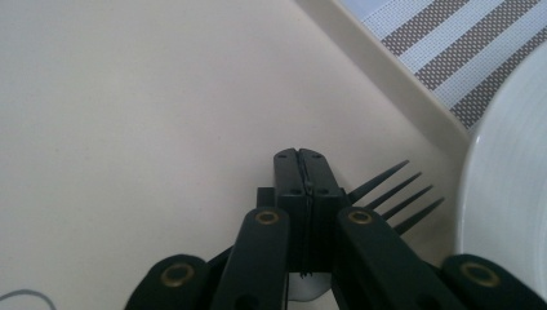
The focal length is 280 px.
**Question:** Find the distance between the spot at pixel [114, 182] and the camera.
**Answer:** around 112 millimeters

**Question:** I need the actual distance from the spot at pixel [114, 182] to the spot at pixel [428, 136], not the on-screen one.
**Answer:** around 130 millimeters

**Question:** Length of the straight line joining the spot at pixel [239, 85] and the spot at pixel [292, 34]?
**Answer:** around 36 millimeters

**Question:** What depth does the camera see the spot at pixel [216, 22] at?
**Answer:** around 133 millimeters

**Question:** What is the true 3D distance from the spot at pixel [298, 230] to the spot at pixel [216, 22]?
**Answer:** around 107 millimeters

